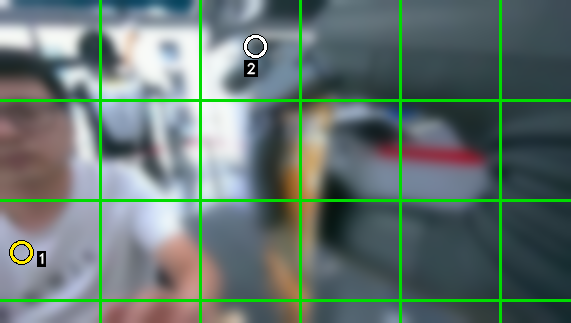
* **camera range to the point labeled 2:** 503.6 centimeters
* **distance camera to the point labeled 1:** 57.4 centimeters
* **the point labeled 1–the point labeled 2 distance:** 495.0 centimeters
